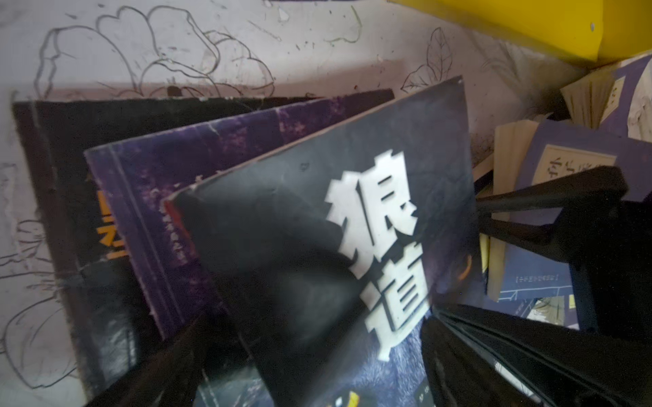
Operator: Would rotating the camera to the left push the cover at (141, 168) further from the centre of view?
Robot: no
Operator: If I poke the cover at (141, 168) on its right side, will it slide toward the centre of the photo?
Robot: no
